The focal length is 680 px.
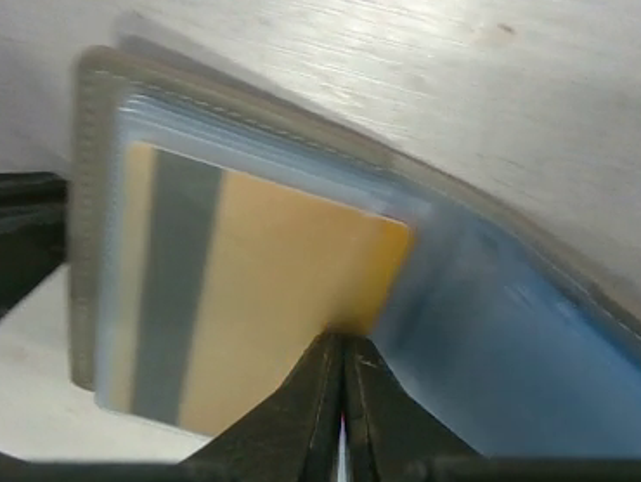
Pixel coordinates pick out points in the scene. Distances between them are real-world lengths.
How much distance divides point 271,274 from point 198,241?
1.6cm

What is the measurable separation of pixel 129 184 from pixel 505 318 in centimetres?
7.6

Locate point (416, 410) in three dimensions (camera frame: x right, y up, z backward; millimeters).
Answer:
(14, -25, -98)

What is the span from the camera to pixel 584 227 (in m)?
0.117

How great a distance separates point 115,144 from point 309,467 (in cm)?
7.9

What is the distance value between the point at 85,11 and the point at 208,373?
0.267 ft

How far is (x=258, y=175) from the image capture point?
0.125 meters

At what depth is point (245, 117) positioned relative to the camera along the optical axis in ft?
0.410

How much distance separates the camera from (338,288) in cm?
13.7

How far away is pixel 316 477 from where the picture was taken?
75 mm

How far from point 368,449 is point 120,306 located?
8.7 cm

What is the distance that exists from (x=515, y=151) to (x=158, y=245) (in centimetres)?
7.2

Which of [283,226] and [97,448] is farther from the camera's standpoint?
[97,448]

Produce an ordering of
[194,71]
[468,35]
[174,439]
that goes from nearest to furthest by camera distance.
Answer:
[468,35] → [194,71] → [174,439]

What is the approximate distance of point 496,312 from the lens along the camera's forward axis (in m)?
0.127

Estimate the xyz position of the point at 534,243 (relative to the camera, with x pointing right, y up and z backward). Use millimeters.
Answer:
(39, -1, -122)

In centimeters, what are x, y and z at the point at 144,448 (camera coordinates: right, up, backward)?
(-5.6, -6.7, -21.9)

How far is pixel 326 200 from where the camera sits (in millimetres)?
125

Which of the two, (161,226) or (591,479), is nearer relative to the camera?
(591,479)

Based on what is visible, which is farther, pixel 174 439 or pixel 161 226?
pixel 174 439

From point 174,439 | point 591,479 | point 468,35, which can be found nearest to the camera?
point 591,479

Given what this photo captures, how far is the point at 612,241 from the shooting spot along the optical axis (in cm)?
11.6

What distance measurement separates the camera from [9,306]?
0.497 ft
